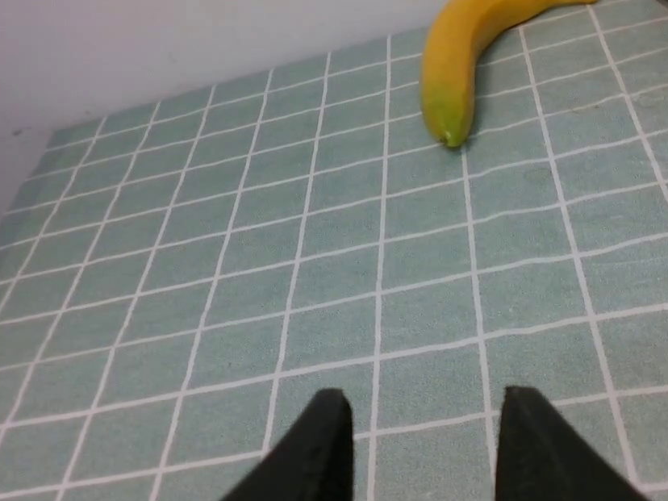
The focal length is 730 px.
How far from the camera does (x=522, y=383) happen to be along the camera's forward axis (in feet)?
0.92

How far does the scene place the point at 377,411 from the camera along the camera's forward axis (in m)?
0.30

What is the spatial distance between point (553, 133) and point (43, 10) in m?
0.38

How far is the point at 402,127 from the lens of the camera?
44.8 centimetres

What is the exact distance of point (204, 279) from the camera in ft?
1.33

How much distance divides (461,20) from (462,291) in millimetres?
205

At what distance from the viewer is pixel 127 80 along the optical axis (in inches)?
23.28

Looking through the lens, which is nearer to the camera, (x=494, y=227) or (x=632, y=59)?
(x=494, y=227)

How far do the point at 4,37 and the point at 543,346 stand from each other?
1.560 ft

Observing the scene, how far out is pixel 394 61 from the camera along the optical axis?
0.51m

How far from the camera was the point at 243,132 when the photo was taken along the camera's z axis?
1.679 ft

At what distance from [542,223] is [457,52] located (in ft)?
0.46

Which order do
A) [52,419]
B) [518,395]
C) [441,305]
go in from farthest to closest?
[52,419] > [441,305] > [518,395]

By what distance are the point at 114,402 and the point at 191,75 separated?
0.31 m

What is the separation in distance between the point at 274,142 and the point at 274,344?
0.18 m

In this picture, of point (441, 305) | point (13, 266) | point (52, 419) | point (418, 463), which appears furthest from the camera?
point (13, 266)

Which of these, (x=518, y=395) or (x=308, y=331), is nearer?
(x=518, y=395)

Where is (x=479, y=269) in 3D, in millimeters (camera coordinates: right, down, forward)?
(68, 9, 336)

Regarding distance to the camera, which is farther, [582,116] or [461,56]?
[461,56]

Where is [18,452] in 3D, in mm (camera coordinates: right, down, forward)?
(-146, 94, 356)

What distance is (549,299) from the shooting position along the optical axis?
308 millimetres

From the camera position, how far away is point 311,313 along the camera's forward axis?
354 mm

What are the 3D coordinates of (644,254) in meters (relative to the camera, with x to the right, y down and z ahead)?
(0.135, 0.002, 0.307)
